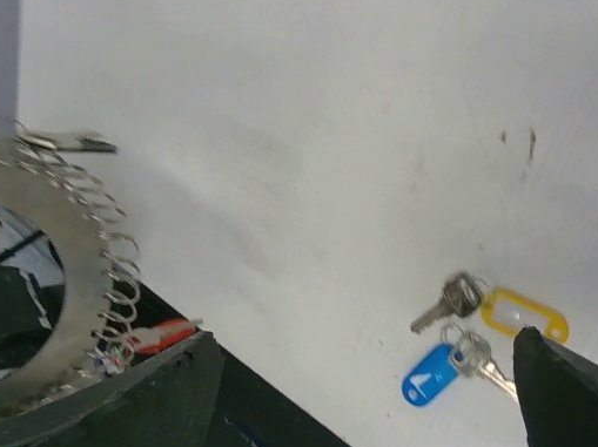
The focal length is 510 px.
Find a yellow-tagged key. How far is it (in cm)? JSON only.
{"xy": [509, 311], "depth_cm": 27.4}
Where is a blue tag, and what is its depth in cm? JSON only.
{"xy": [432, 374], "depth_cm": 30.3}
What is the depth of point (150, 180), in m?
0.454
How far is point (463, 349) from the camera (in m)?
0.295
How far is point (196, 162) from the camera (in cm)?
41.3
